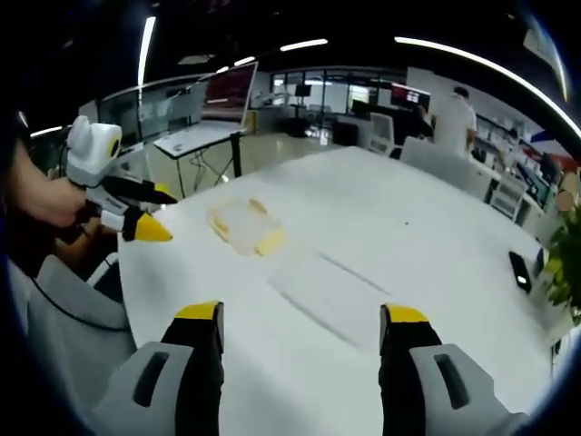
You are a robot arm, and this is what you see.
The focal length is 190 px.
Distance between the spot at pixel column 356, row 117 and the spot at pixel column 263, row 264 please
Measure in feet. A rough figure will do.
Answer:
16
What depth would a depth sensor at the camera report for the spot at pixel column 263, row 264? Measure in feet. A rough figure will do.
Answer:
1
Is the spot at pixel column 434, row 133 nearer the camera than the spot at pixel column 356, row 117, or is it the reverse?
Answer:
spot at pixel column 434, row 133
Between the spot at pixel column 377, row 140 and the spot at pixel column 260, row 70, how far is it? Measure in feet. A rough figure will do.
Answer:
15
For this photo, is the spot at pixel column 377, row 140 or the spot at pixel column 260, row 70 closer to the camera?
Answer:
spot at pixel column 377, row 140
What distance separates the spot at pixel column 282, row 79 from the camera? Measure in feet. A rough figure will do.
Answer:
14
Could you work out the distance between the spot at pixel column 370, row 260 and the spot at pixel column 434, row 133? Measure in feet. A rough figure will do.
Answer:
8
